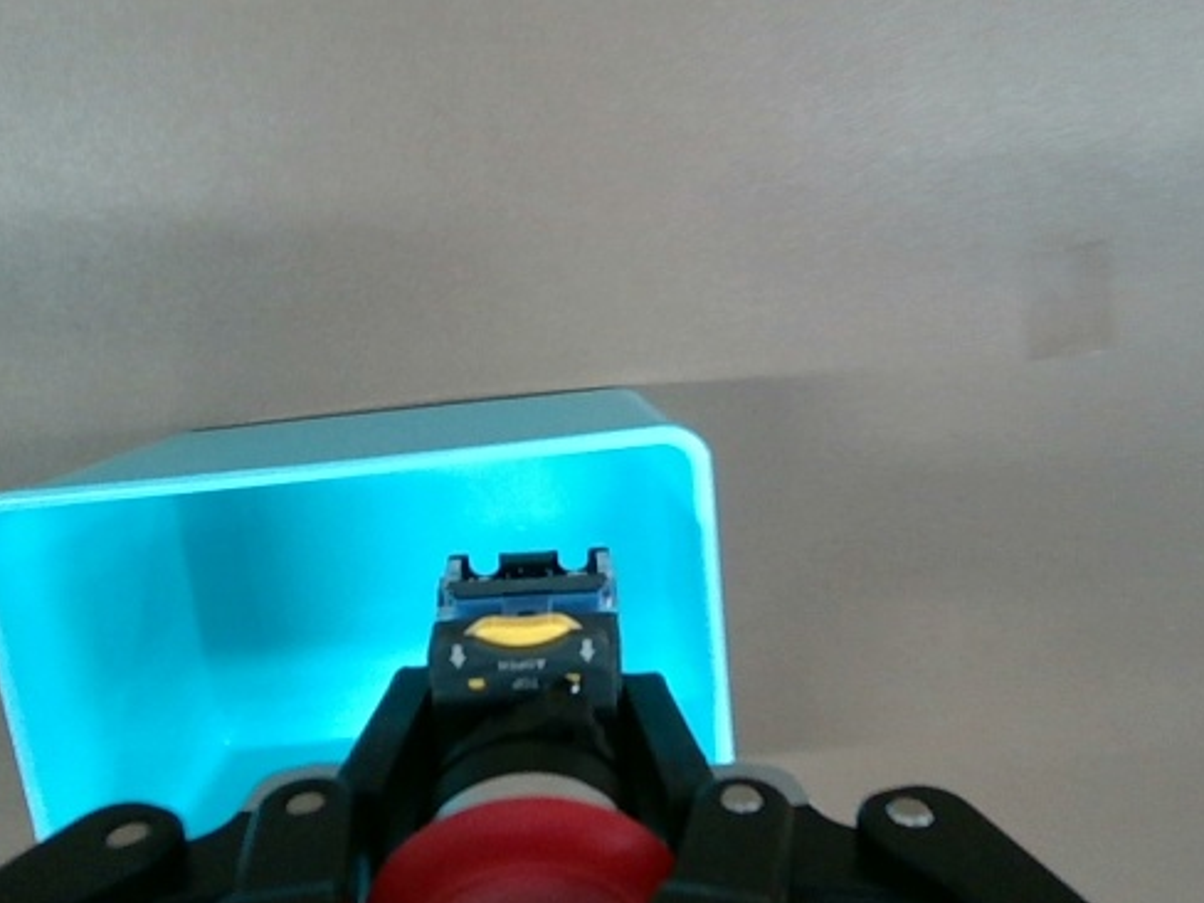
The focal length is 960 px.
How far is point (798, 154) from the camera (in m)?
0.243
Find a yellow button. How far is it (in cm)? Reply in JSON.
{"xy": [541, 627], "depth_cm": 14.3}
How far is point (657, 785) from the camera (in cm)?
12.2
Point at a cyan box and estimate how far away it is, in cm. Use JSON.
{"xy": [206, 603], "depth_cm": 25.9}
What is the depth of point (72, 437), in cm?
25.1
